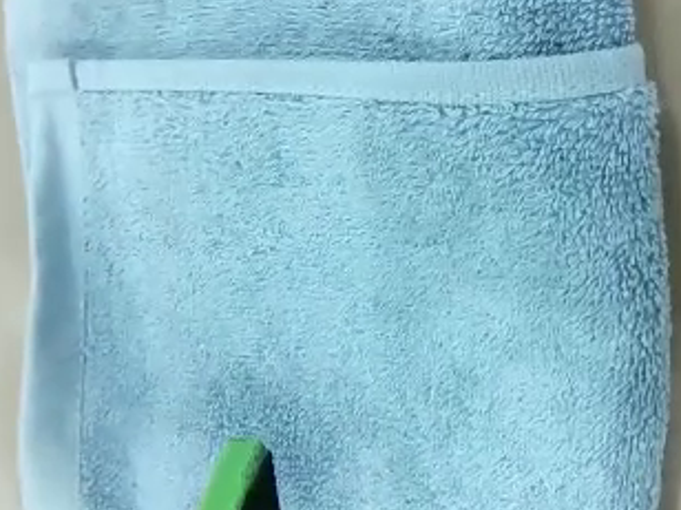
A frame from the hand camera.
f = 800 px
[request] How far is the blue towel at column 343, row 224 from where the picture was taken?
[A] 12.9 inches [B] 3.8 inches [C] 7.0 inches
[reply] [C]
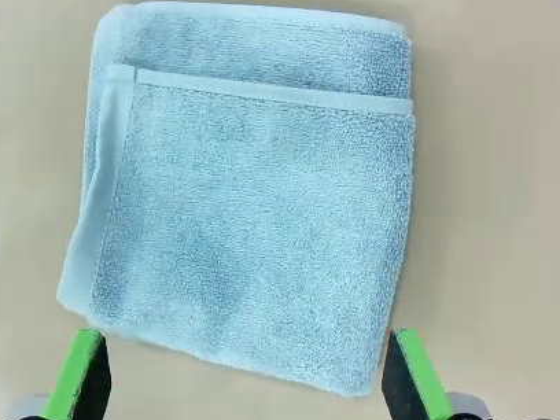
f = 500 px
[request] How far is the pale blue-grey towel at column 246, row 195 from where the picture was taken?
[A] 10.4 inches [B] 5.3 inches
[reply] [A]
